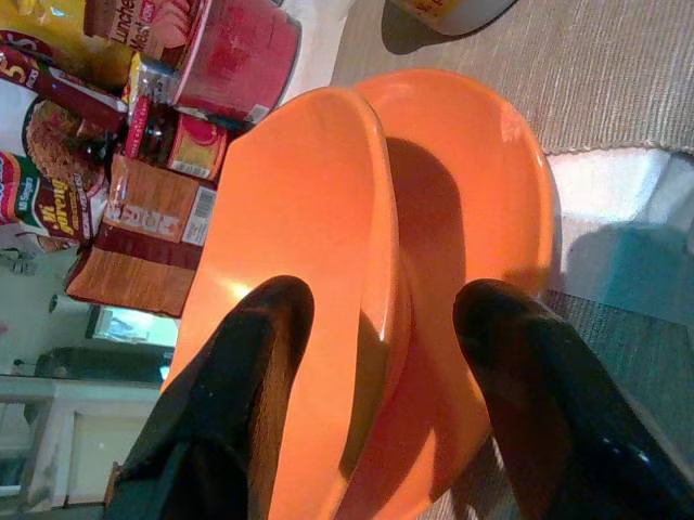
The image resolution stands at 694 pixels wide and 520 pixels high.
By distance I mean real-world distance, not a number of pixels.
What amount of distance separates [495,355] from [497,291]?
15 mm

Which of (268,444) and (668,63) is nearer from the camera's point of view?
(268,444)

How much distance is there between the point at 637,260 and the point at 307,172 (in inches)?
5.20

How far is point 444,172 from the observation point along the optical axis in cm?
16.3

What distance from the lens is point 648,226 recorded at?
0.124 m

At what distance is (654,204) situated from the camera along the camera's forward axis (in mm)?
123

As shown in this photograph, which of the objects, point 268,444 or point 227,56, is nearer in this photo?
point 268,444

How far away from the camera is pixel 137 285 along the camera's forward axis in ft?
1.524

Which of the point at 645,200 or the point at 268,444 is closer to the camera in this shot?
the point at 268,444

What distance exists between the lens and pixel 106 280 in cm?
44.9

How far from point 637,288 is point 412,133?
3.91 inches

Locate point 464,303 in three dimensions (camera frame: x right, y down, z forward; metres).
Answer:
(0.028, 0.011, 0.106)

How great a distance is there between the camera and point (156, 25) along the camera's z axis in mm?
345

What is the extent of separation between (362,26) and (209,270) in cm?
17.8

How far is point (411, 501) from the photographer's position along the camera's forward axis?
0.138 metres

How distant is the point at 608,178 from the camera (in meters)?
0.125

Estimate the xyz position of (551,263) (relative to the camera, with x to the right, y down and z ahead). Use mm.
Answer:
(58, 1, 128)
